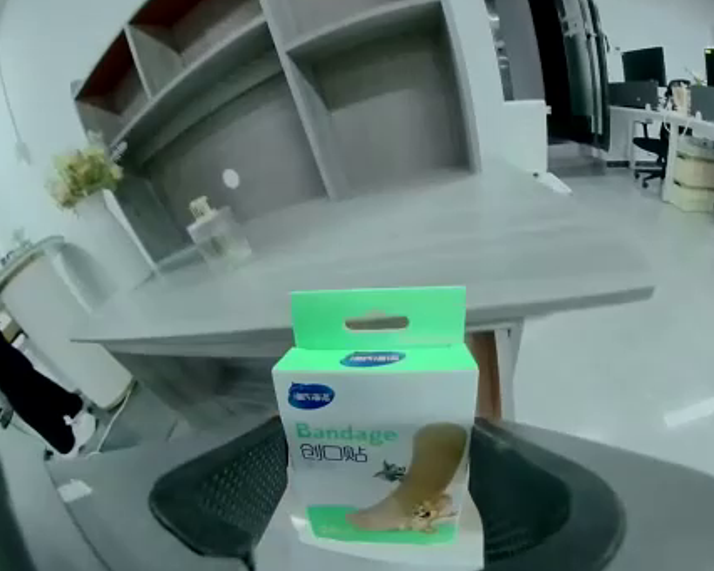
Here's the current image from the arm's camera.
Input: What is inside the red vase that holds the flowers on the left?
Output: The vase is white, and it holds flowers.
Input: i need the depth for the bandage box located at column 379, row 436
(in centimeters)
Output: Approx. 7.8 centimeters
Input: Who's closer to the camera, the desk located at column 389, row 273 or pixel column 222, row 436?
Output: Pixel column 222, row 436
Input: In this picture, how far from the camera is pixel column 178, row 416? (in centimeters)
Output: Approx. 67.1 centimeters
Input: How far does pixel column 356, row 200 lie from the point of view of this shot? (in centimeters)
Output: Approx. 41.5 centimeters
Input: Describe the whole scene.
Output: A green and white box of bandages is held up close to the camera in front of a grey desk with shelves above it. A glass bottle and a vase of pale flowers stand on the desk. In the background on the right there is an office area with monitors and a chair.
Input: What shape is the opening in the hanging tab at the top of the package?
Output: It is a wide, elongated slot with a small bump along its upper edge.
